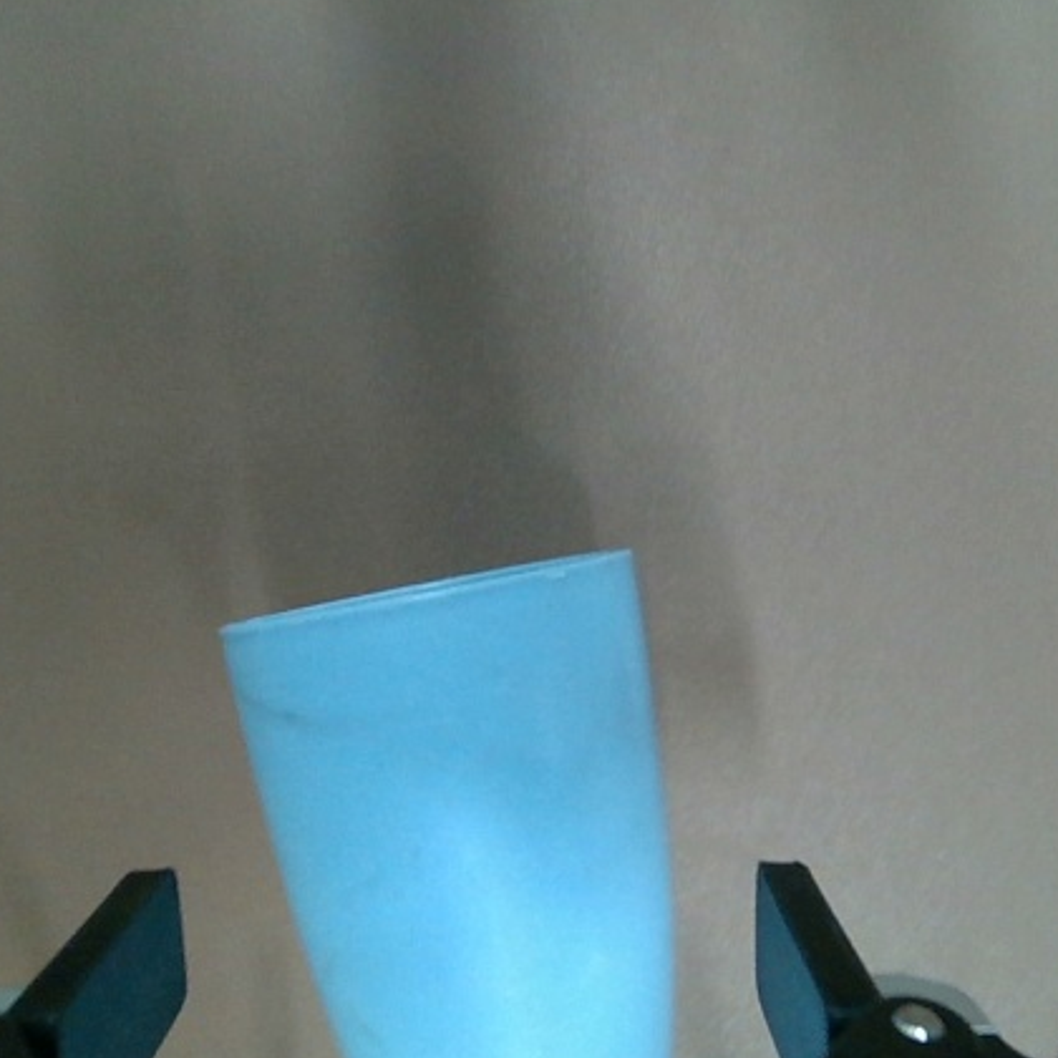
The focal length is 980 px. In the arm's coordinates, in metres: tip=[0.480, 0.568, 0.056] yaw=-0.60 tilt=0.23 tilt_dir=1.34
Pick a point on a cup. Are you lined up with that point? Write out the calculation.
Cup: at (464, 850)
Spot straight below the gripper: (471, 882)
Error right in the image ≈ -0.001 m
Error up in the image ≈ 0.007 m
Image right, in the arm's axes = (cos(yaw), sin(yaw)) = (cos(-0.60), sin(-0.60)) = (0.825, -0.565)
Image up, in the arm's axes = (-sin(yaw), cos(yaw)) = (0.565, 0.825)
Move = error right * image right + error up * image up = -0.001 * (0.825, -0.565) + 0.007 * (0.565, 0.825) = (0.003, 0.006) m
Goal = tip + move = (0.480, 0.568) + (0.003, 0.006) = (0.483, 0.574) m
Distance to move = sqrt(0.003^2 + 0.006^2) = 0.007 m
Lined up (within 0.02 m)? 0.007 < 0.02, so yes
